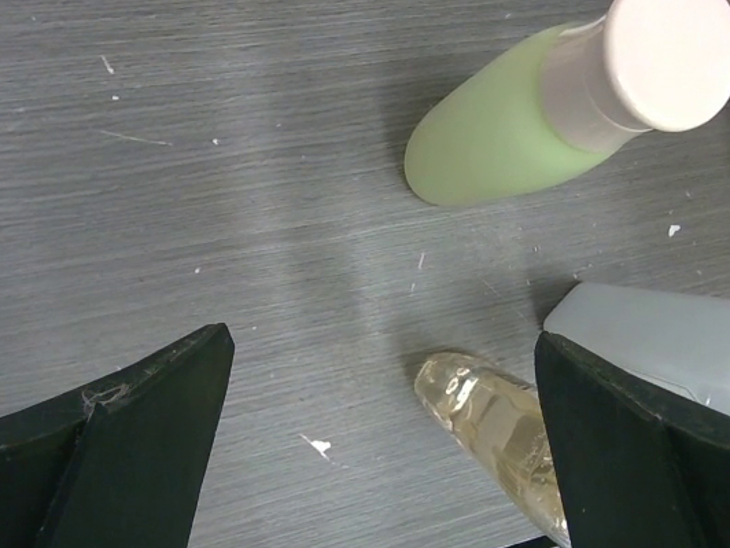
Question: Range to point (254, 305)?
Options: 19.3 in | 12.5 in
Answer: 12.5 in

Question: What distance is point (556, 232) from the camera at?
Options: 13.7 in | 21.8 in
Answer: 13.7 in

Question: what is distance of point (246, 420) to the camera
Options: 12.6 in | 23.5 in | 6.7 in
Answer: 12.6 in

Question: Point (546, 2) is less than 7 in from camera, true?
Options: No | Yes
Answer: No

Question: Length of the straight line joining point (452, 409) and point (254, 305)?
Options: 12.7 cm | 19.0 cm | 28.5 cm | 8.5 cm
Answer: 12.7 cm

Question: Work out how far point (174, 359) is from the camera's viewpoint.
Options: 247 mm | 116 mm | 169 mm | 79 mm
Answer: 116 mm

